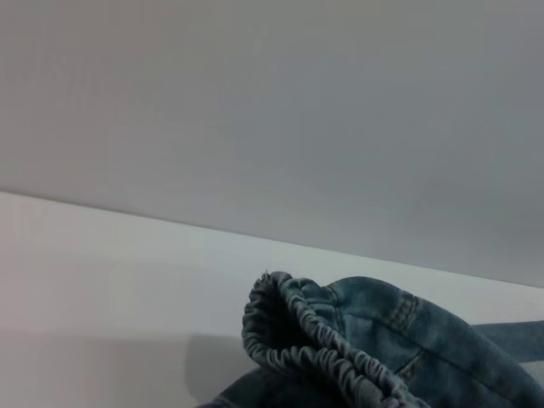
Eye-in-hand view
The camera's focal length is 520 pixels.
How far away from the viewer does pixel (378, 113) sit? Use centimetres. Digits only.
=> 38.2
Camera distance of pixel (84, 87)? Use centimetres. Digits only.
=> 32.2
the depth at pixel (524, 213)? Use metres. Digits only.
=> 0.493
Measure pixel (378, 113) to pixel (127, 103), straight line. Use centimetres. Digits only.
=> 17.9
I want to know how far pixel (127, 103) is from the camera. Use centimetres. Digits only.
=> 33.4
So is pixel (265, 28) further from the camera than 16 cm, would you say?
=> Yep.
